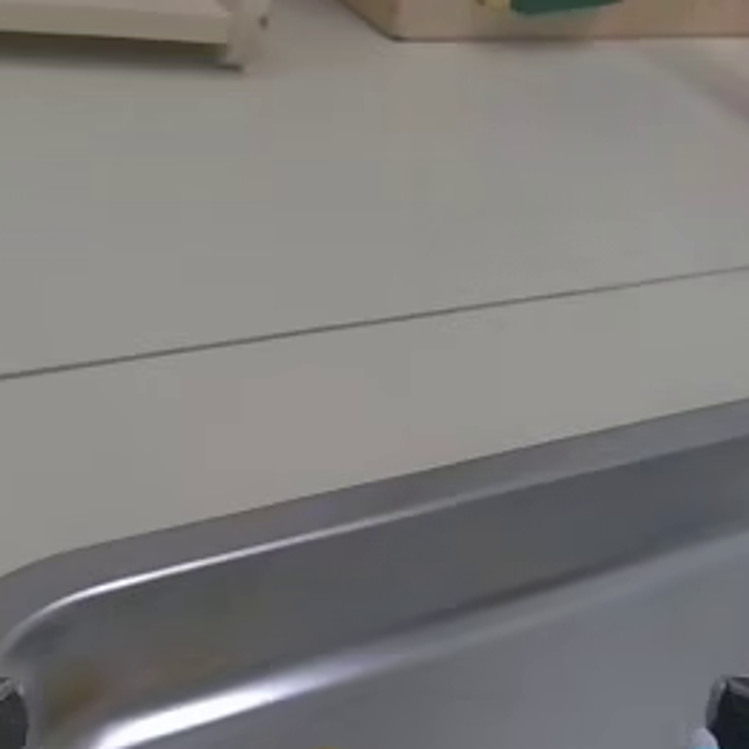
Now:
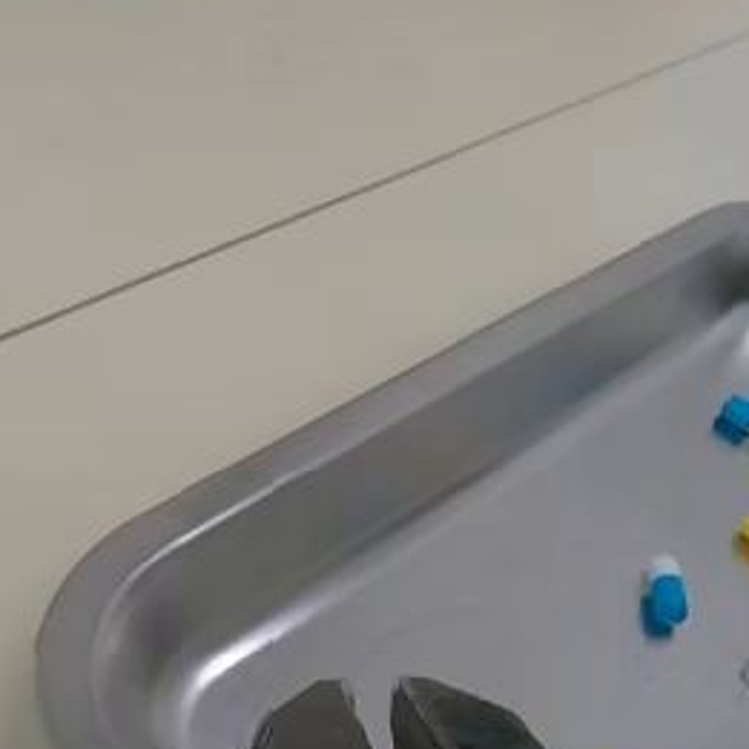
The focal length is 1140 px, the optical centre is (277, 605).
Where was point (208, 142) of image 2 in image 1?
[323, 238]
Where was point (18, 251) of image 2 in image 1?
[90, 299]
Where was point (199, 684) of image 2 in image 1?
[107, 747]
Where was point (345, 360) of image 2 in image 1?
[398, 458]
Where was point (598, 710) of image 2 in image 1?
out of view
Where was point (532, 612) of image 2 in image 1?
out of view
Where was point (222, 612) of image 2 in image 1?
[156, 675]
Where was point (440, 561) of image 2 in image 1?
[442, 682]
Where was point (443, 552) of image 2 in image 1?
[448, 673]
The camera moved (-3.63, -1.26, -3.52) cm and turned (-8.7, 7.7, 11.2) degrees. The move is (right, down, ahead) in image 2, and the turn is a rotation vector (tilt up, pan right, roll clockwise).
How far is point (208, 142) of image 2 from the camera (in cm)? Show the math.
In image 1: (323, 238)
Lens distortion: small
With the camera's turn undone = (323, 238) rotated by (8.7, -7.7, -11.2) degrees = (73, 46)
Disparity in x = 73 − 208 = -135 px
Pixels from centre = 73 − 277 = -204 px
Depth = (focal length × move right − pixels from centre × move ahead) ÷ disparity = (1140 × (-3.63) − (-204) × (-3.52)) ÷ (-135) = (-4138.2 − 718.08) ÷ (-135) = -4856.28 ÷ (-135) = 36.0 cm
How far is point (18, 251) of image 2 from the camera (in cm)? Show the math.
In image 1: (90, 299)
Lens distortion: small
With the camera's turn undone = (90, 299) rotated by (8.7, -7.7, -11.2) degrees = (-166, 153)
Disparity in x = -166 − 18 = -184 px
Pixels from centre = -166 − 277 = -443 px
Depth = (focal length × move right − pixels from centre × move ahead) ÷ disparity = (1140 × (-3.63) − (-443) × (-3.52)) ÷ (-184) = (-4138.2 − 1559.36) ÷ (-184) = -5697.56 ÷ (-184) = 31.0 cm
